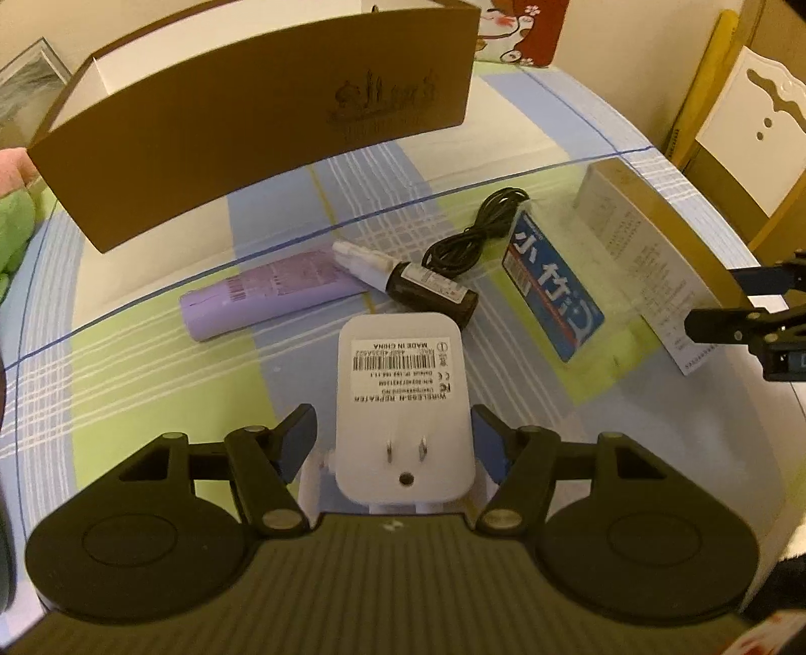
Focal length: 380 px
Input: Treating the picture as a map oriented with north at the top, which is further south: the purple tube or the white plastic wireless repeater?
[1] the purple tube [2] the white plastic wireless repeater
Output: [2] the white plastic wireless repeater
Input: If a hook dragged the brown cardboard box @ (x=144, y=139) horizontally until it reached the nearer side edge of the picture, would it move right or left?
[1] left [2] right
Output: [1] left
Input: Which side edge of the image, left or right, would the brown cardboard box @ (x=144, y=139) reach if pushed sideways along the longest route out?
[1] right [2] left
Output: [1] right
